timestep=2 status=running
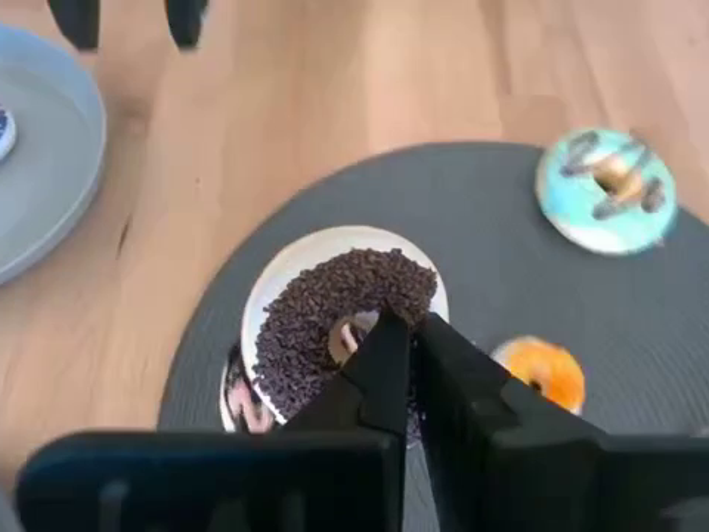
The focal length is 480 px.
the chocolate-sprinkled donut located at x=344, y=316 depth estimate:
10.6 centimetres
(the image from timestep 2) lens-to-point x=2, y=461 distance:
21.9 centimetres
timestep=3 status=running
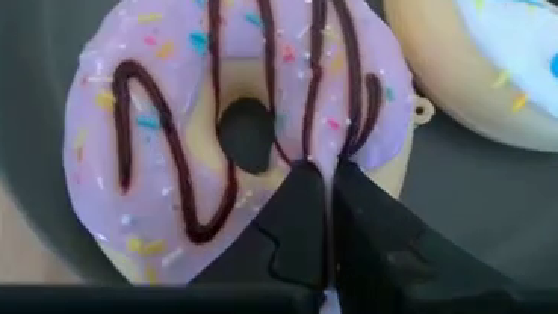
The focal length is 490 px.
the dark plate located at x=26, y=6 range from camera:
12.9 centimetres
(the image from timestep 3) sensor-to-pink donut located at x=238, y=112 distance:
11.3 centimetres
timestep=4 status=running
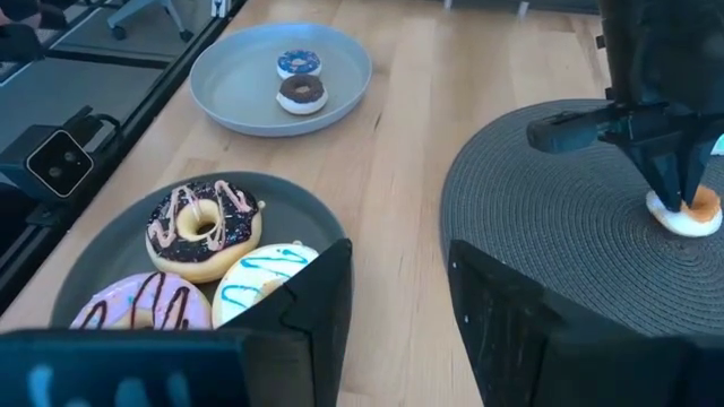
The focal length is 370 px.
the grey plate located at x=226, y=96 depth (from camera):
39.1 centimetres
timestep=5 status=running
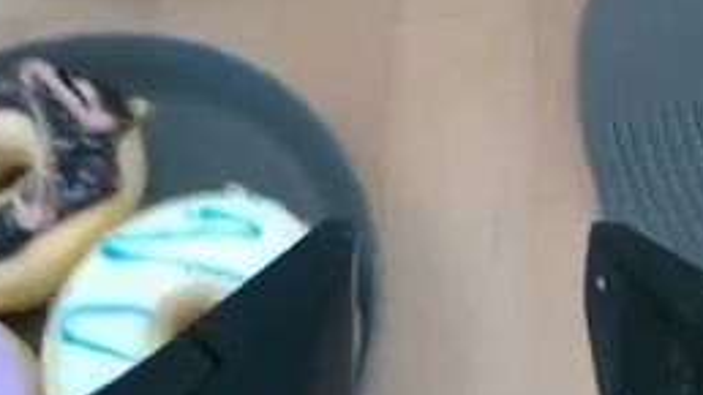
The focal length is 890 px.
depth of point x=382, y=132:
29.2 centimetres
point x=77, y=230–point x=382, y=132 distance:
10.0 centimetres
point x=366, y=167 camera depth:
28.5 centimetres
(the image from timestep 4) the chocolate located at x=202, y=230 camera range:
27.6 centimetres
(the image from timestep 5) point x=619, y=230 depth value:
10.5 centimetres
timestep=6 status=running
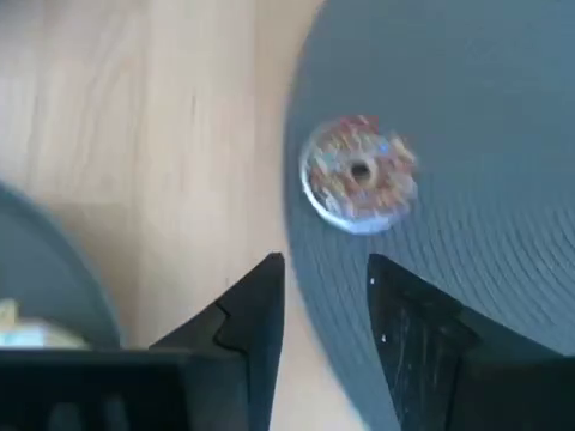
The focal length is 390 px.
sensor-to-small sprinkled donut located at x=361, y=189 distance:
16.9 centimetres
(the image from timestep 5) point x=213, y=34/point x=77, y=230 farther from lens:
point x=213, y=34
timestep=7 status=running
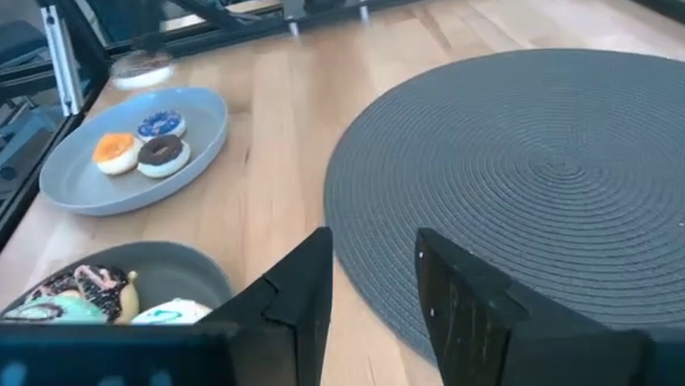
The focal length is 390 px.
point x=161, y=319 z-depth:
22.6 centimetres
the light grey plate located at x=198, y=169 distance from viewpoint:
36.0 centimetres
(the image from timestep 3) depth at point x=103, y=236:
9.6 centimetres
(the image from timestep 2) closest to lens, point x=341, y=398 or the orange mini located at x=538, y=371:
point x=341, y=398
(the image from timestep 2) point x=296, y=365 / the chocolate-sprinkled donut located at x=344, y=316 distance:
1.5 centimetres
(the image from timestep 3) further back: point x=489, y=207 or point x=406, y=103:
point x=489, y=207
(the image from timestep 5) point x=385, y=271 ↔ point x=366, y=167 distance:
3.7 centimetres
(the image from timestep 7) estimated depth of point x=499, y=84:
38.9 centimetres
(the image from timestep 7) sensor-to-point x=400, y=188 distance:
31.2 centimetres
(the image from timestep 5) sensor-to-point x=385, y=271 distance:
26.6 centimetres
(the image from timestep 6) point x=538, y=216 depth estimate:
17.9 centimetres
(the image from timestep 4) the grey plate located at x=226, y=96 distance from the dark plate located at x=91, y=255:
20.5 centimetres
